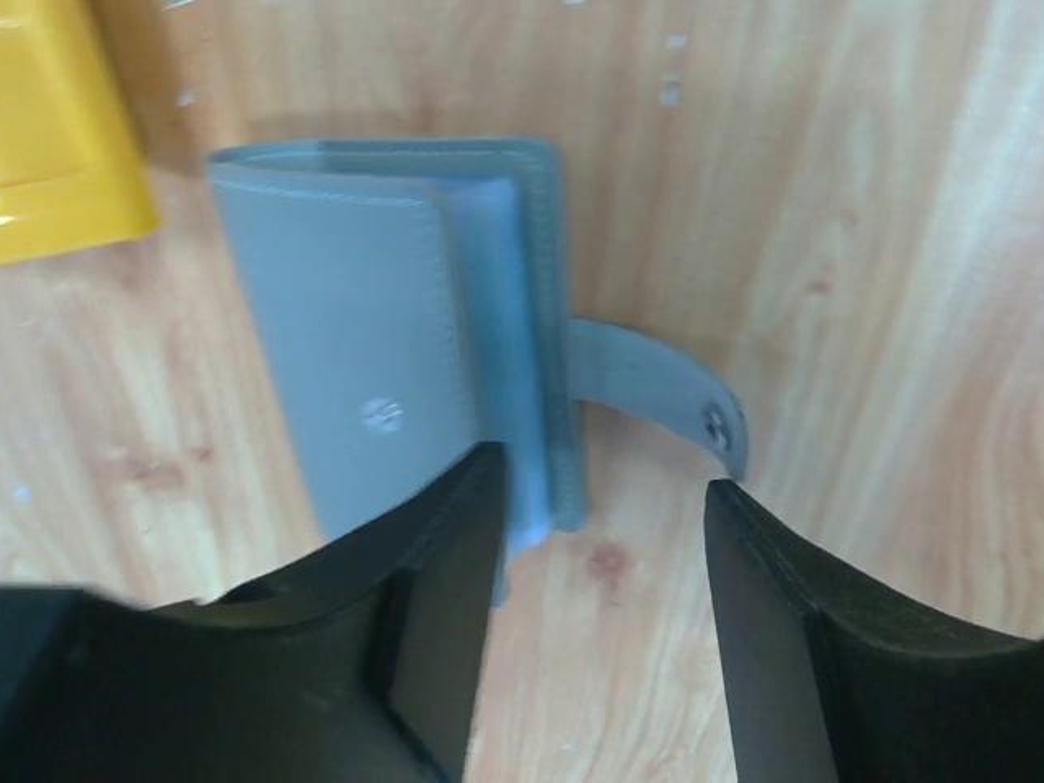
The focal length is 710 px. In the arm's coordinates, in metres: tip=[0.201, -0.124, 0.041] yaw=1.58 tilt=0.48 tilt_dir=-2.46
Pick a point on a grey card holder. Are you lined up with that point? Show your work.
Grey card holder: pixel (397, 240)
Going straight down, the gripper lands at: (641, 418)
Error right in the image ≈ -0.038 m
Error up in the image ≈ 0.050 m
Image right, in the arm's axes = (cos(yaw), sin(yaw)) = (cos(1.58), sin(1.58)) = (-0.009, 1.000)
Image up, in the arm's axes = (-sin(yaw), cos(yaw)) = (-1.000, -0.009)
Move = error right × image right + error up × image up = -0.038 × (-0.009, 1.000) + 0.050 × (-1.000, -0.009) = (-0.050, -0.038) m
Goal = tip + move = (0.201, -0.124) + (-0.050, -0.038) = (0.151, -0.162) m
Length of the move = √((-0.050)² + (-0.038)²) = 0.063 m
Lined up (within 0.02 m)? 0.063 ≥ 0.02, so no
